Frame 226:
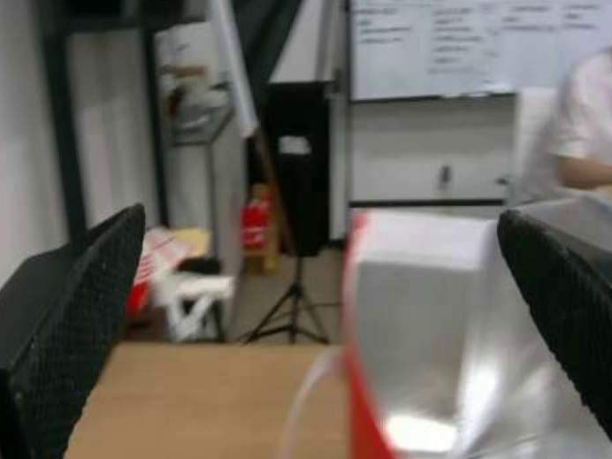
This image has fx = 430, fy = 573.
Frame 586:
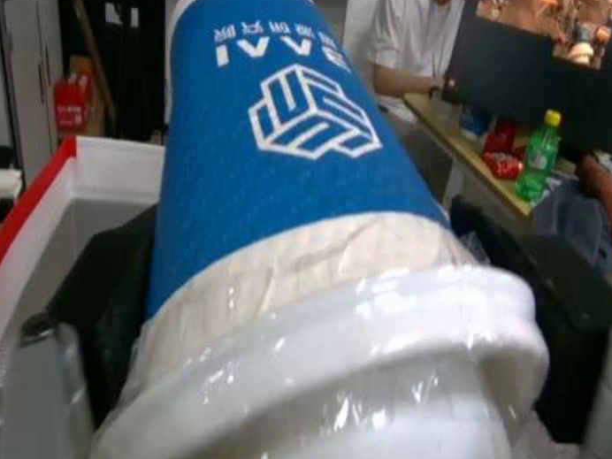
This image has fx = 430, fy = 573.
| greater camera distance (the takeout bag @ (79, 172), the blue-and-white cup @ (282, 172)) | the takeout bag |
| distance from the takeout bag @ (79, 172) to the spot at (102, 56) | 8 feet |
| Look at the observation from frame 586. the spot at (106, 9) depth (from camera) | 7 feet |
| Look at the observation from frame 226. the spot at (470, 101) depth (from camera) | 8 feet |
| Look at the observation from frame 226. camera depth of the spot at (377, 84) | 8 feet |
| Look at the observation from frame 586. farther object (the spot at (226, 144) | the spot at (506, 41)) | the spot at (506, 41) |
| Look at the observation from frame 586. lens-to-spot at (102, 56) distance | 8 feet |
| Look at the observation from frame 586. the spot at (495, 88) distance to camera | 4 feet |
